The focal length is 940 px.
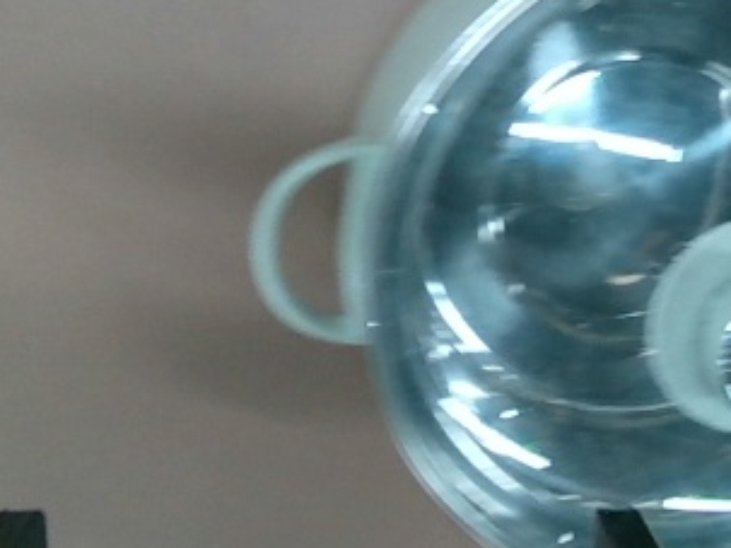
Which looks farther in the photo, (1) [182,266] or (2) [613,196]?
(1) [182,266]

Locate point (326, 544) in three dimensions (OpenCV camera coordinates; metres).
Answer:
(-0.020, 0.138, 0.500)

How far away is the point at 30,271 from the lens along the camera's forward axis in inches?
17.46

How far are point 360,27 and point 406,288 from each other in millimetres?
151

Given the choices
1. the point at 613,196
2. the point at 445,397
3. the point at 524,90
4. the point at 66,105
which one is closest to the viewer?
the point at 445,397

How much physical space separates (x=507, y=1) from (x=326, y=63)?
0.484ft

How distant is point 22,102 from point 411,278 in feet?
0.70

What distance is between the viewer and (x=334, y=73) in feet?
1.36

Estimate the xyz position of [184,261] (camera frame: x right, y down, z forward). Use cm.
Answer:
(-8.5, -0.7, 44.4)

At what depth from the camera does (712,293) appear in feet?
0.88

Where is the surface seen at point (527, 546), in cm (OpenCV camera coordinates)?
(5.6, 9.3, 33.1)

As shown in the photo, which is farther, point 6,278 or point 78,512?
point 78,512

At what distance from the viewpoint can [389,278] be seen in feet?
1.00

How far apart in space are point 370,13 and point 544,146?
98 mm

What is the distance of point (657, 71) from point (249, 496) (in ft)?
0.94

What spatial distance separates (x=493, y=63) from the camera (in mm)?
286

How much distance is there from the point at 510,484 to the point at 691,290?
104 mm

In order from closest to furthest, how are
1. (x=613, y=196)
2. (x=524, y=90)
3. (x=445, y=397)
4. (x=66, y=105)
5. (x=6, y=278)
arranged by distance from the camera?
(x=445, y=397)
(x=524, y=90)
(x=613, y=196)
(x=66, y=105)
(x=6, y=278)

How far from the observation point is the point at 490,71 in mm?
288

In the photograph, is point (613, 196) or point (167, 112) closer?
point (613, 196)

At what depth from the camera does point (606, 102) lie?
37.9 centimetres

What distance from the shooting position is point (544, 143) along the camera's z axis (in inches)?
15.11

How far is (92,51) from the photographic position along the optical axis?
1.341ft
